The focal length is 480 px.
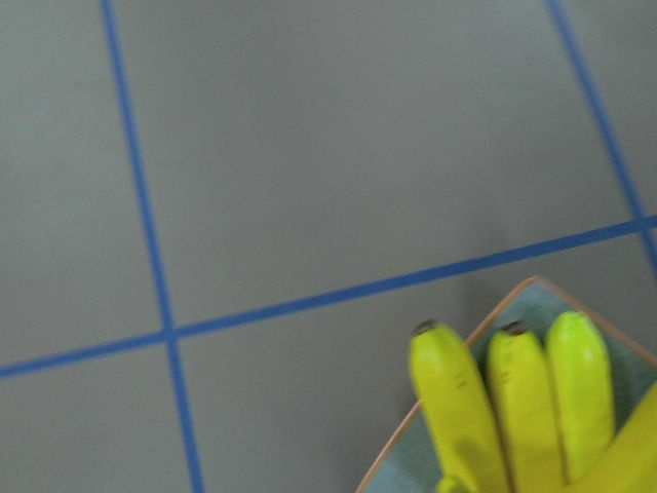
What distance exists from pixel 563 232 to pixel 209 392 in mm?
325

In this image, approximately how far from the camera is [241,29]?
450mm

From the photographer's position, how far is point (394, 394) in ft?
1.27

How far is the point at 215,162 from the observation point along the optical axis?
431 mm

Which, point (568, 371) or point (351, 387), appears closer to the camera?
point (568, 371)

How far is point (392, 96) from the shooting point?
42.8 cm

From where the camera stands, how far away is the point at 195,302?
413 mm

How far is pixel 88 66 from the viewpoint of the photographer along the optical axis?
0.46m

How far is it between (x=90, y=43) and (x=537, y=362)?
48.1 cm

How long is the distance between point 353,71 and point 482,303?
0.773 feet

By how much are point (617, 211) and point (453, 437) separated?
241mm

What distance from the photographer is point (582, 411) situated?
30.7 cm

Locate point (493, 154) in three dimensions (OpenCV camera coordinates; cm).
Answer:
(14.2, -8.1, 41.2)

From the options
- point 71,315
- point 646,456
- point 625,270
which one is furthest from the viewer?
point 71,315

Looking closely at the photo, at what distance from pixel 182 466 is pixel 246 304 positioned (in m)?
0.14

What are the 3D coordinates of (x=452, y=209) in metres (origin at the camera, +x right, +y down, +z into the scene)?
(0.106, -0.034, 0.408)

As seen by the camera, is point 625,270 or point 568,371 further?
point 625,270

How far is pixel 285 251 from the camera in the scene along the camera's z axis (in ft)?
1.36

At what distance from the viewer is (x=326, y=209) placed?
1.367 ft

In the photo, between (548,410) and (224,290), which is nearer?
(548,410)

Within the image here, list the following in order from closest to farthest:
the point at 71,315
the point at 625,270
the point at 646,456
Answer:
the point at 646,456 < the point at 625,270 < the point at 71,315

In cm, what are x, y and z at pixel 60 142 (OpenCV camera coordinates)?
(-25.2, -10.0, 44.6)

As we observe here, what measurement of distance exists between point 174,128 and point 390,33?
0.715 feet
